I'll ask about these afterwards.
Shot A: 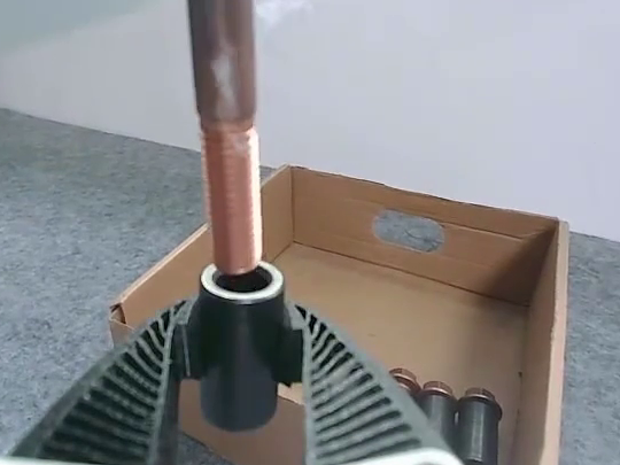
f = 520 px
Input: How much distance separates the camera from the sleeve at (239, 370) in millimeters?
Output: 115 millimeters
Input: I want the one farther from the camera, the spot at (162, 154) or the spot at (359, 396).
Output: the spot at (162, 154)
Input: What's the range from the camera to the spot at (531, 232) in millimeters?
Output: 333 millimeters
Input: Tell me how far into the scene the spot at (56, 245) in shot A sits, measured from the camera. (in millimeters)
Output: 415 millimeters
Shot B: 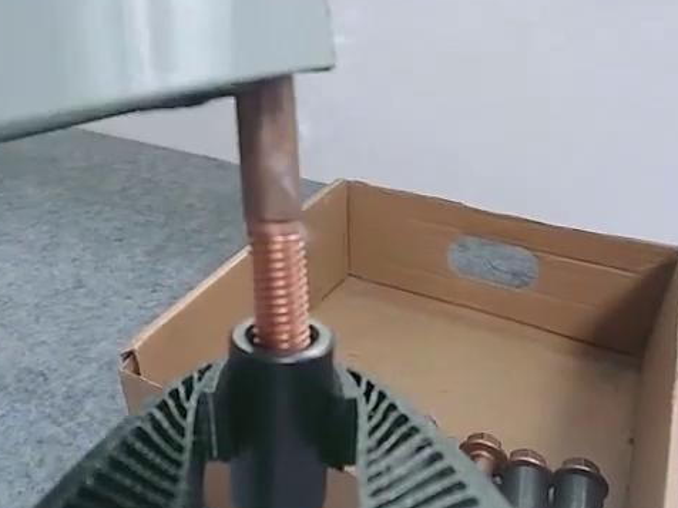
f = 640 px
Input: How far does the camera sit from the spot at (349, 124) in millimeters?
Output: 513 millimeters
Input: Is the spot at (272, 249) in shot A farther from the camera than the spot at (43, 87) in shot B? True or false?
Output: true
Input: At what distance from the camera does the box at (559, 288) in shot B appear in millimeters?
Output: 353 millimeters
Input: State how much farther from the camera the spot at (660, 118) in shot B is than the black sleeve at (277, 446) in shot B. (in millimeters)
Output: 289 millimeters
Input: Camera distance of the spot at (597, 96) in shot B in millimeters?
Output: 414 millimeters
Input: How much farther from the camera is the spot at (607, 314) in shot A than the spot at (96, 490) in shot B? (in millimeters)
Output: 277 millimeters
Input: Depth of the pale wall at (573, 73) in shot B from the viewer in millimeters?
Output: 415 millimeters
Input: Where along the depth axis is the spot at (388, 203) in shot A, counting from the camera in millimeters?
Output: 373 millimeters
